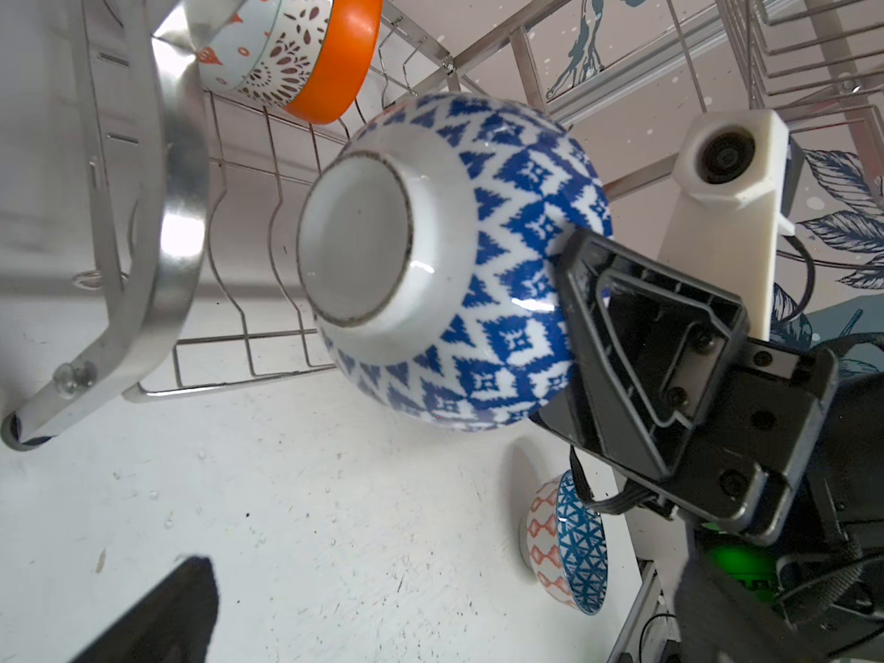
Input: If I wanted my jaws lined up with the orange bowl near x=349, y=27, how far would I slide sideways? Answer in cm. Just the number. Use signs: + is left.
Output: 4.2
Input: How far must the arm move sideways so the gripper is aligned with the patterned bowl near x=275, y=41? Answer in cm. Just the number. Use signs: + is left.
Output: 7.3
Input: What's the distance to the orange bowl near x=349, y=27 from the camera position? Answer in cm. Just the number.
Output: 22.2
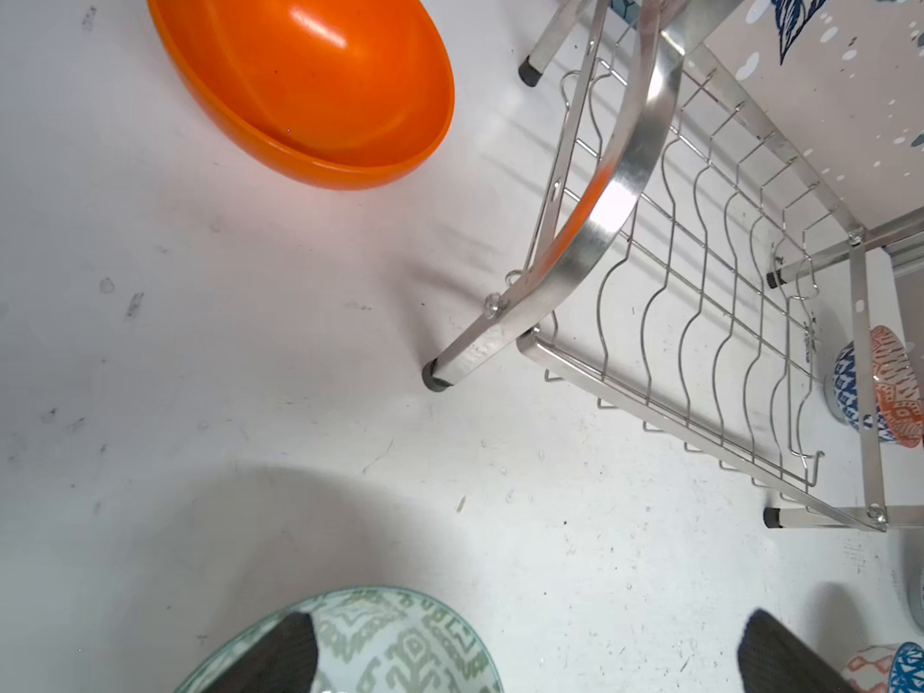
Input: If I wanted my jaws lined up with the grey-green bowl near x=402, y=675, how far would I slide sideways? Answer in cm. Just the number. Positive means left.
Output: 5.1
Input: What's the distance to the grey-green bowl near x=402, y=675 from the camera position? Answer in cm. Just the number.
Output: 18.6
